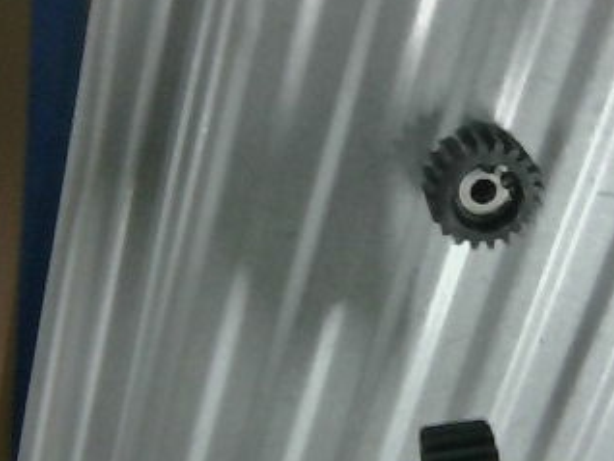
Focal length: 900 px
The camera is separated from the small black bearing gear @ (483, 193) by 6.5 inches.
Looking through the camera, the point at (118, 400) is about 7.6 inches away.
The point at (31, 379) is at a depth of 7.2 inches.
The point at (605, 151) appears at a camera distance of 6.5 inches.
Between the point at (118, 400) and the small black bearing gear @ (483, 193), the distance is 3.5 inches.
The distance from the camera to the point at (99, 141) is 6.7 inches.
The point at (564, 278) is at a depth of 7.0 inches.
